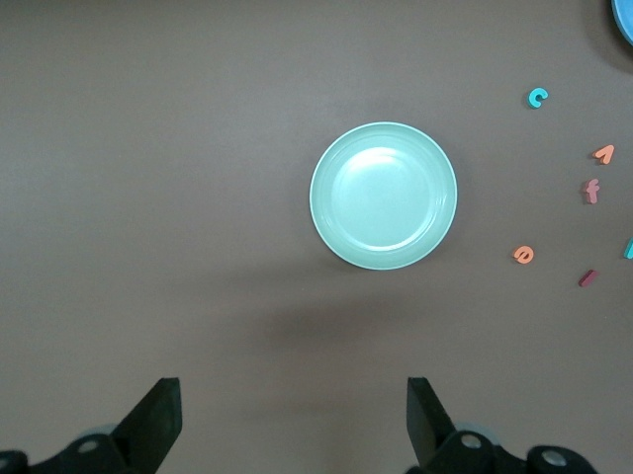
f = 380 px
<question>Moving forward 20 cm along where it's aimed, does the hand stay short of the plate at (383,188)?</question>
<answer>yes</answer>
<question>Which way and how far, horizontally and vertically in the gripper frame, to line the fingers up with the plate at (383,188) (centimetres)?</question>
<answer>right by 9.7 cm and up by 10.3 cm</answer>
